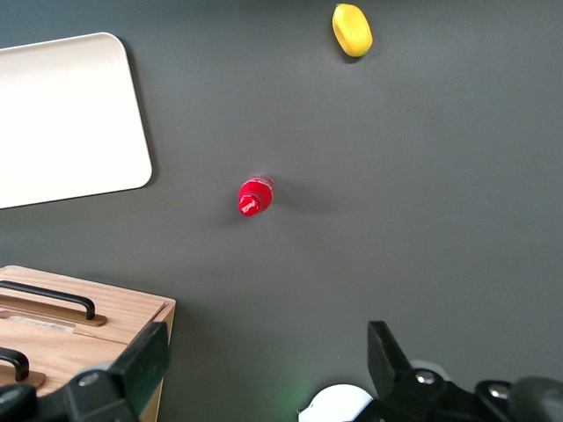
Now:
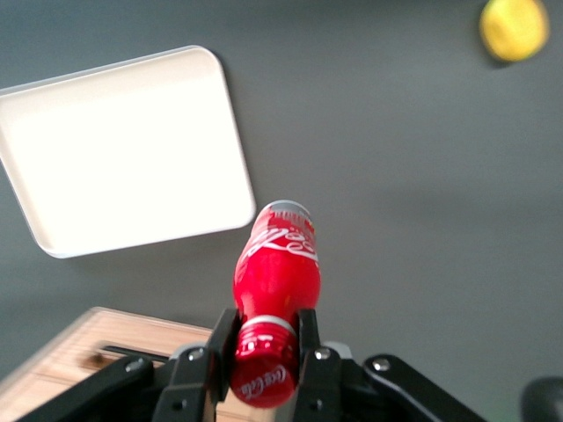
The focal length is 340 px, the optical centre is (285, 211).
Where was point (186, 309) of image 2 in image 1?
[93, 263]
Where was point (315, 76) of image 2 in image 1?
[202, 63]
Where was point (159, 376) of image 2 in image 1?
on the gripper
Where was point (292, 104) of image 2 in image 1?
[183, 84]
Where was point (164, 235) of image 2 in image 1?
[75, 193]
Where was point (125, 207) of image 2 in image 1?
[41, 166]
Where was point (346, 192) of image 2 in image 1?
[229, 160]
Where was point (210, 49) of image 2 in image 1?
[118, 36]
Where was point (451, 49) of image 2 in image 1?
[308, 47]
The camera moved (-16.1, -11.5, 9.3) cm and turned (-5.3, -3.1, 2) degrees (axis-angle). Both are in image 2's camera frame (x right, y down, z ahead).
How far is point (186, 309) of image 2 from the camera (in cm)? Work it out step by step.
In image 1: (93, 263)
Lens distortion: small
Corrected for the turn = (93, 263) rotated by (5.3, 3.1, -2) degrees = (120, 236)
Disparity in y = 236 − 309 = -73 px
Pixels from centre = 236 − 211 = 25 px
Depth = (focal length × move down − pixels from centre × move ahead) ÷ disparity = (340 × (-11.5) − 25 × 9.3) ÷ (-73) = (-3910 − 232.5) ÷ (-73) = -4142.5 ÷ (-73) = 56.7 cm
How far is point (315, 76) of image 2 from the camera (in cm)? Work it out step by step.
In image 1: (202, 63)
Lens distortion: small
Corrected for the turn = (202, 63) rotated by (5.3, 3.1, -2) degrees = (212, 29)
Disparity in x = 212 − 315 = -103 px
Pixels from centre = 212 − 285 = -73 px
Depth = (focal length × move right − pixels from centre × move ahead) ÷ disparity = (340 × (-16.1) − (-73) × 9.3) ÷ (-103) = (-5474 − (-678.9)) ÷ (-103) = -4795.1 ÷ (-103) = 46.6 cm
